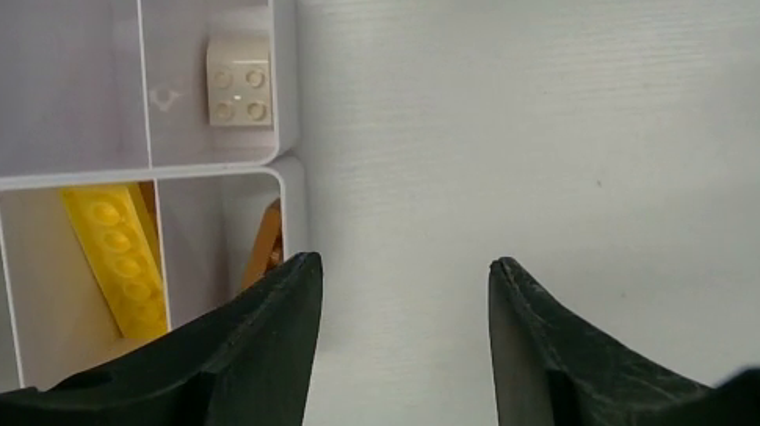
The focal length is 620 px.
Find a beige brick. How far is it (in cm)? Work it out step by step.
Location: (240, 82)
Edges: (238, 33), (238, 126)
Apparent size = 126 - 33 = 93 px
Physical size: about 4.9 cm
Depth = focal length * physical size / apparent size = 620 * 4.9 / 93 = 32.7 cm
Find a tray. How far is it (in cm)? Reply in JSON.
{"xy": [282, 16], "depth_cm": 28.6}
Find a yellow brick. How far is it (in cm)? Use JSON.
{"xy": [116, 259], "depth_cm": 28.4}
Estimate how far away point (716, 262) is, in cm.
35.8
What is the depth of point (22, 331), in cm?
23.3
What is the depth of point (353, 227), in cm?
34.5
